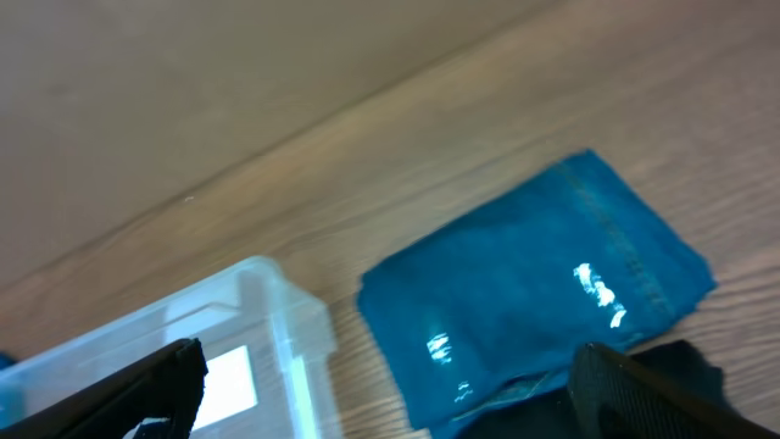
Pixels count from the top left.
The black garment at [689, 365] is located 0.373 m from the end effector's fingertips.
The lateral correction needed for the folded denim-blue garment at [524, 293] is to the right.
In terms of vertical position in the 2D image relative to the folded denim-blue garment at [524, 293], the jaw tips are further down.
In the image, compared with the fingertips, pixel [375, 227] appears higher.
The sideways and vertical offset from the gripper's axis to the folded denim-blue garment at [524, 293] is 0.121 m to the right and 0.136 m down.
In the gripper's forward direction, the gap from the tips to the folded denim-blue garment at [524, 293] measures 0.221 m.
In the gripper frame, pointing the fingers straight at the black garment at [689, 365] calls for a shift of 0.262 m to the right and 0.187 m down.
